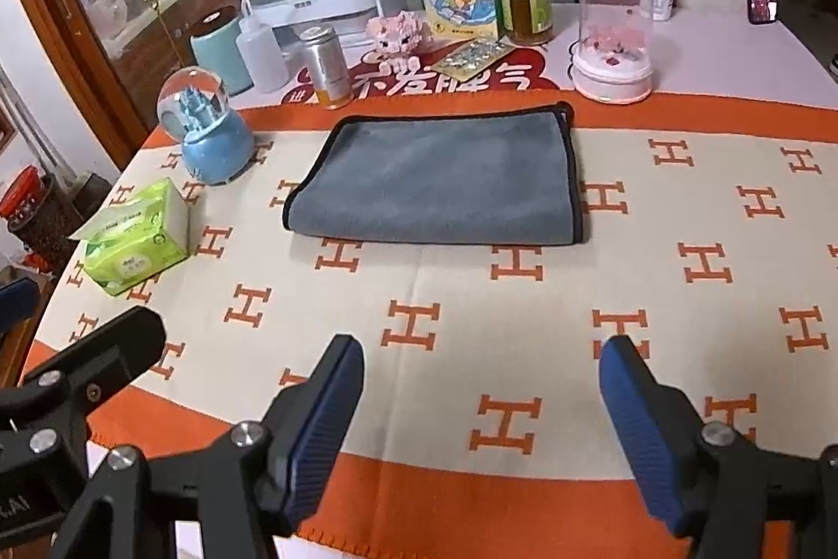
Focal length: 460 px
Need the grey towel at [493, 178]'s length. Around 292 millimetres
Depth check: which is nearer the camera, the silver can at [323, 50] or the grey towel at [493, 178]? The grey towel
